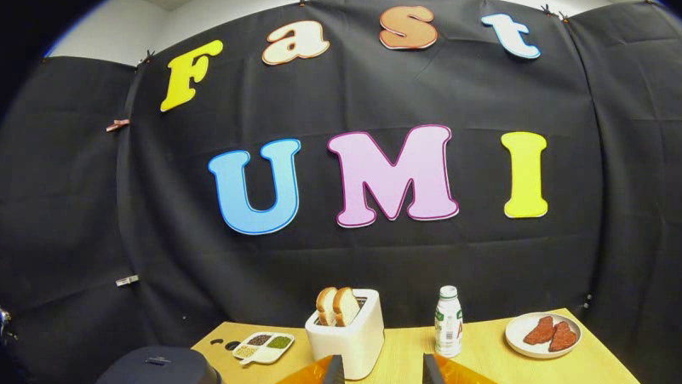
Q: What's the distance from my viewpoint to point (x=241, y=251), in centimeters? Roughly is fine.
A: roughly 82 centimeters
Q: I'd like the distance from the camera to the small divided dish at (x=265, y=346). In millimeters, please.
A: roughly 608 millimeters
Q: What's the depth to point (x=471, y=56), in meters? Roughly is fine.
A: roughly 0.76 meters
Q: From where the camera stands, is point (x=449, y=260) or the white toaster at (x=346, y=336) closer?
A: the white toaster at (x=346, y=336)
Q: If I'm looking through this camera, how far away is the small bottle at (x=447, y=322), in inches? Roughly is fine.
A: roughly 19 inches
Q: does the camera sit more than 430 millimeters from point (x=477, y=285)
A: yes
